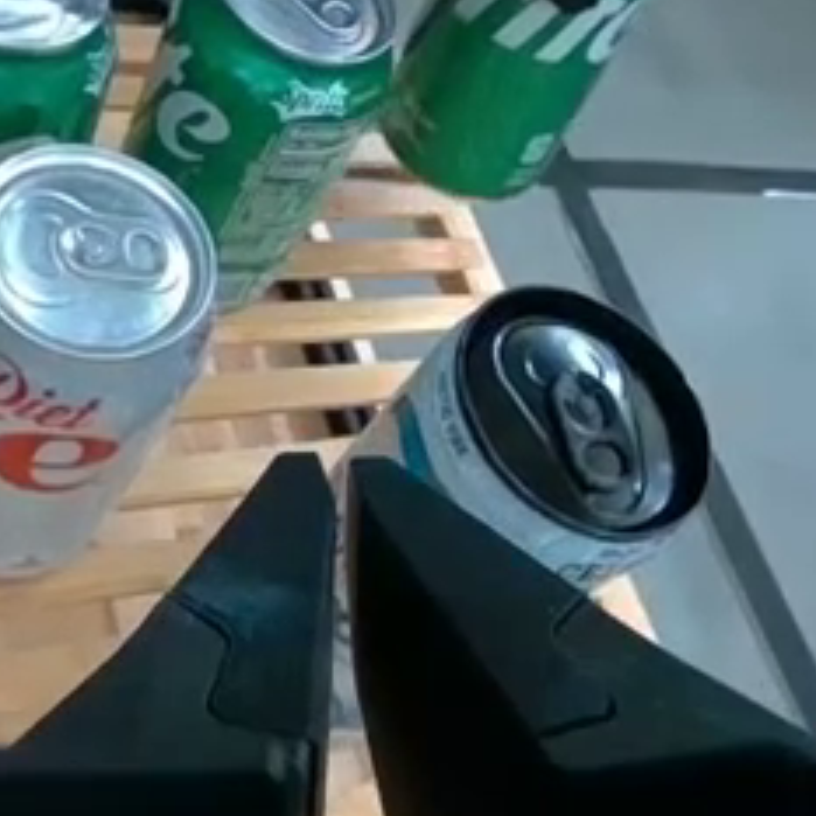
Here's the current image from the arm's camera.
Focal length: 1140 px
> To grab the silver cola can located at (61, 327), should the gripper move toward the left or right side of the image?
left
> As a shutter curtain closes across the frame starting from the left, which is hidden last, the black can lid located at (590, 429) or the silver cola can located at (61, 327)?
the black can lid
